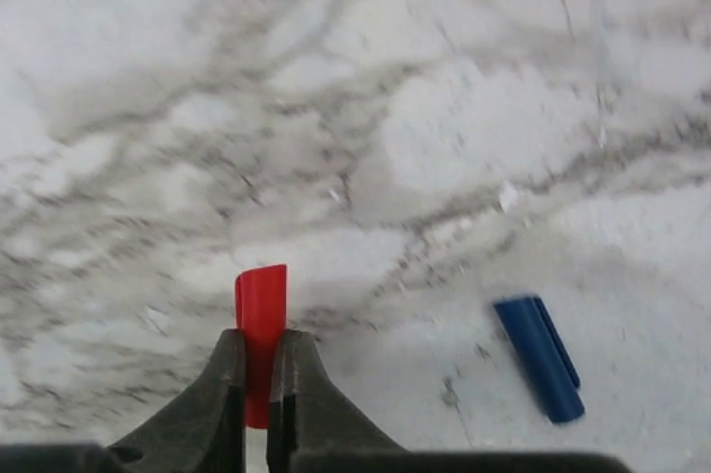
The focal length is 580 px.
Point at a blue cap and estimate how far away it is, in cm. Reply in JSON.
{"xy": [525, 320], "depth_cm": 17.4}
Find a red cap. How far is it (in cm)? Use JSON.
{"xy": [260, 286], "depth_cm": 14.1}
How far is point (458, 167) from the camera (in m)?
0.19
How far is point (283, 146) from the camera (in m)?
0.19
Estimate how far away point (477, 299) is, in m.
0.18
